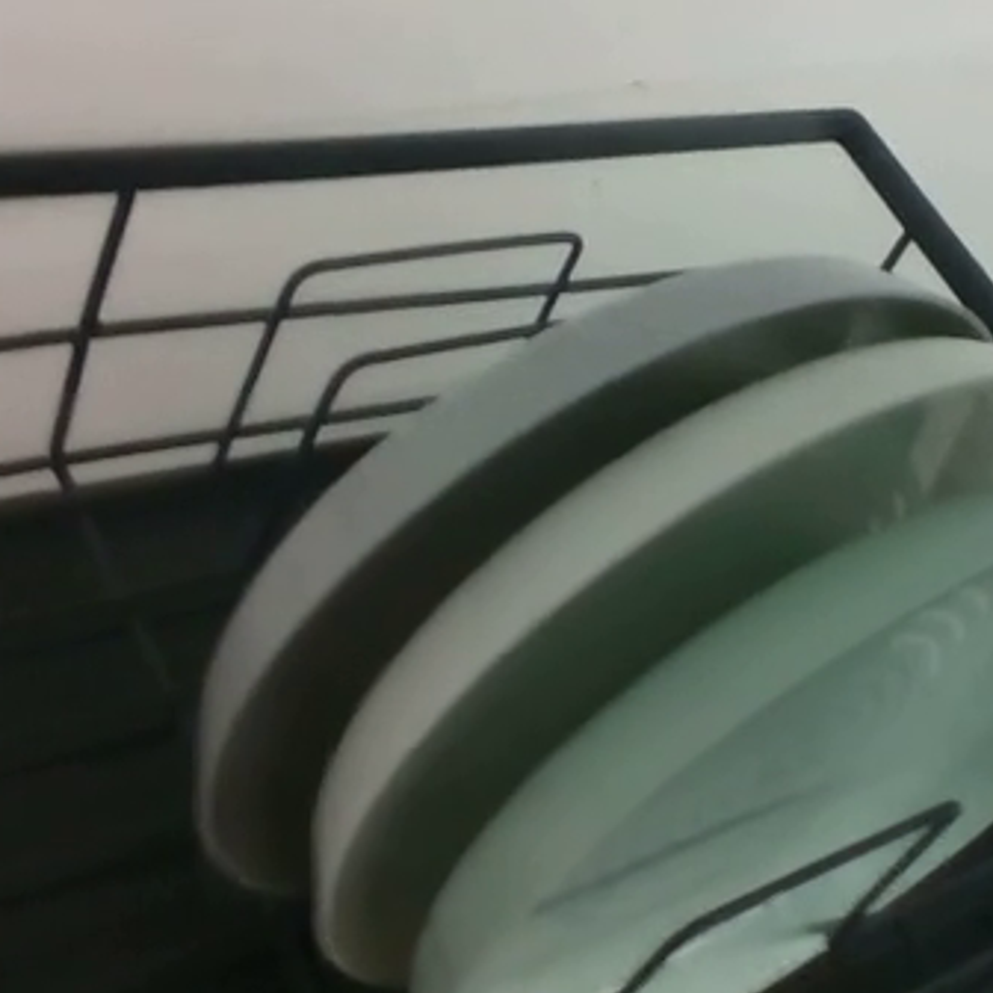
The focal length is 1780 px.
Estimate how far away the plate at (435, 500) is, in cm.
32.1
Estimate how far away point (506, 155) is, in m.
0.431
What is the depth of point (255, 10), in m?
0.484
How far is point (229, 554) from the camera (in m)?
0.456
